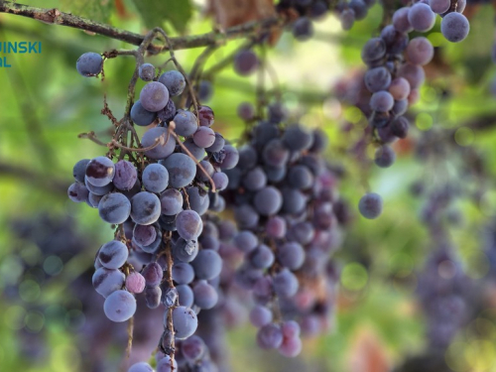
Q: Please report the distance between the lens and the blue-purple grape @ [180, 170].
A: 35.7 cm
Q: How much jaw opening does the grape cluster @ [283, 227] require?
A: 5.7 cm
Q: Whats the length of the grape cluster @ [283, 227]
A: 14.5 cm
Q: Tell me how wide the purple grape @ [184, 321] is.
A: 1.4 cm
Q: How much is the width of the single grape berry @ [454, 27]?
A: 1.4 cm
